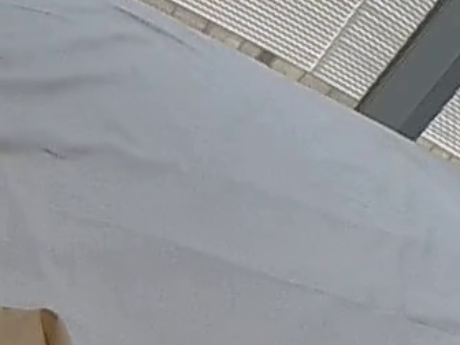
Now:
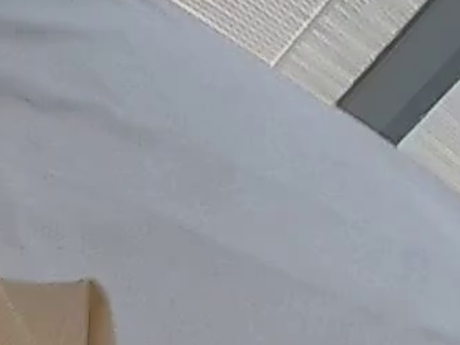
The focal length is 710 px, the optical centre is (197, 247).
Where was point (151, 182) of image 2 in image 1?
[154, 209]
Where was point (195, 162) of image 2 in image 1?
[197, 185]
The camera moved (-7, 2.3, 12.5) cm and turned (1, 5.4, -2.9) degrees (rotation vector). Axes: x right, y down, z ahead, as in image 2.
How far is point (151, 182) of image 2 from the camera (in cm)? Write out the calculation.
Same point in image 1: (154, 209)
Lens distortion: small
Corrected for the turn = (154, 209) rotated by (-1, -5.4, 2.9) degrees = (88, 217)
Shift in x = 88 - 151 = -63 px
Pixels from centre = 88 - 197 = -109 px
Depth = (focal length · move right - pixels from centre · move ahead) / shift = (710 · (-7) - (-109) · 12.5) / (-63) = (-4970 - (-1362.5)) / (-63) = -3607.5 / (-63) = 57.3 cm
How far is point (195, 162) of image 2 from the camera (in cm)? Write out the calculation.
Same point in image 1: (197, 185)
Lens distortion: small
Corrected for the turn = (197, 185) rotated by (-1, -5.4, 2.9) degrees = (133, 196)
Shift in x = 133 - 195 = -62 px
Pixels from centre = 133 - 197 = -64 px
Depth = (focal length · move right - pixels from centre · move ahead) / shift = (710 · (-7) - (-64) · 12.5) / (-62) = (-4970 - (-800)) / (-62) = -4170 / (-62) = 67.3 cm
